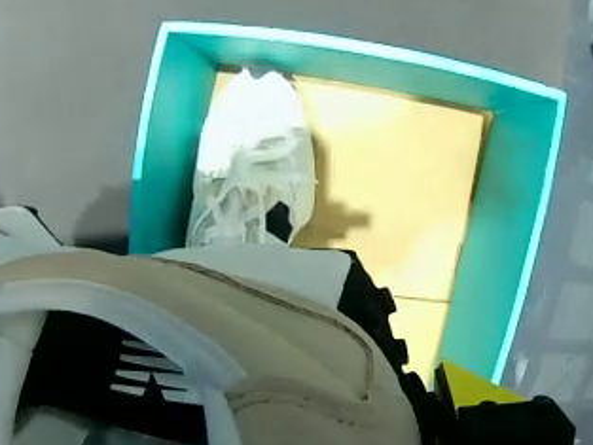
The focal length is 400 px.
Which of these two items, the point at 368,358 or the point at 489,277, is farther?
the point at 489,277

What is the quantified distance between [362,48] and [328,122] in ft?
0.47

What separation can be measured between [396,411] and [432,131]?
34.6 cm

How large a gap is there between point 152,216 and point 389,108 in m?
0.24

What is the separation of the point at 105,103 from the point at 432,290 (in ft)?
1.37

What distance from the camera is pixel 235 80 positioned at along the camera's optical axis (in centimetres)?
32.8

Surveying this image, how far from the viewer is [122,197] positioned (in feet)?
1.38

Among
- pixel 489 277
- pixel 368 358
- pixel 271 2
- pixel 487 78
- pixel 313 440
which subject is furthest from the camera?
pixel 271 2

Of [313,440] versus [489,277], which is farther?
[489,277]

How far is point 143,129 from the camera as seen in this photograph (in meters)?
0.26

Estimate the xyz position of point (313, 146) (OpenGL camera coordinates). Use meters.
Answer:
(0.015, 0.074, -0.391)

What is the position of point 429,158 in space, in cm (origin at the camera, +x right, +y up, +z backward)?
(13.1, 6.5, -38.2)

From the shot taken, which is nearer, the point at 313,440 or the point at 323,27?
the point at 313,440

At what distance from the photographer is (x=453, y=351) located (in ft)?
1.23

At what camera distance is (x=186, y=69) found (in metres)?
0.31

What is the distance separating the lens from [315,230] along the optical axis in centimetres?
40.7

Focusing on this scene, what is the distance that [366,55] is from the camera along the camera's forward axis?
0.824 feet

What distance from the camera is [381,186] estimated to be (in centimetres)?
39.2

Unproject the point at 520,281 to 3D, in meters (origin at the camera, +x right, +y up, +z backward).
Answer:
(0.167, -0.046, -0.268)

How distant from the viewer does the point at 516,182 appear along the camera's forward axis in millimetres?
294

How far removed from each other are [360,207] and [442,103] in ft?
0.44

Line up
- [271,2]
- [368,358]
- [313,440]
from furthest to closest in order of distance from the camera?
[271,2]
[368,358]
[313,440]

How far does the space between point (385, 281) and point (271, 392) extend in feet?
1.18
